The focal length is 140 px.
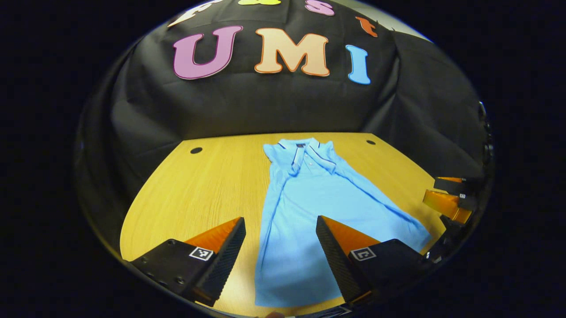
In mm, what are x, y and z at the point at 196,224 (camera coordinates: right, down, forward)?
(-174, 146, 218)

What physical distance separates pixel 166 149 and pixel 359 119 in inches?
40.33

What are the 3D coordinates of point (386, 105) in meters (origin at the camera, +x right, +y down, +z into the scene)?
(0.605, -0.366, 0.602)

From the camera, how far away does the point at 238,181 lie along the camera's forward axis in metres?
0.349

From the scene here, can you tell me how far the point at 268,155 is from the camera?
45.6 cm

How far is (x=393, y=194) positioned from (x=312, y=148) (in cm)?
32.1

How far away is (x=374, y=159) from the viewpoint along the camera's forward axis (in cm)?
46.4

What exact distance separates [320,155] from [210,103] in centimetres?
50.0

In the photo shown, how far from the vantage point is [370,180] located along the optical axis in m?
0.357

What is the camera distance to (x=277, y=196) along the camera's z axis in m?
0.295

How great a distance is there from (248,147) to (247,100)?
0.228 metres

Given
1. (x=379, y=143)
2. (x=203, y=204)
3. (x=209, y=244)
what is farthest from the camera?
(x=379, y=143)

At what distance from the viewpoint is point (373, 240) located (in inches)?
3.08

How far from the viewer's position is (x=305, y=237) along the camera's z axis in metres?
0.215

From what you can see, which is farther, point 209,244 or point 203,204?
point 203,204

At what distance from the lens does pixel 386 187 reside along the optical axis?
328 mm

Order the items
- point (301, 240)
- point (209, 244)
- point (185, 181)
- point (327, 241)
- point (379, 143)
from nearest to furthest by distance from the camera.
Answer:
point (209, 244) < point (327, 241) < point (301, 240) < point (185, 181) < point (379, 143)

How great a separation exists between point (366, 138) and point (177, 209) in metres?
0.851

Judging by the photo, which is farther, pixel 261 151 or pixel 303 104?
pixel 303 104

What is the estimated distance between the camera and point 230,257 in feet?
0.261

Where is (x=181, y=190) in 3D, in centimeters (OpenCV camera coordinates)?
(-26.8, 8.9, 29.3)

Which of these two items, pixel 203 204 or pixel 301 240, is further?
pixel 203 204

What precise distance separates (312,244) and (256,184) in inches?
8.12
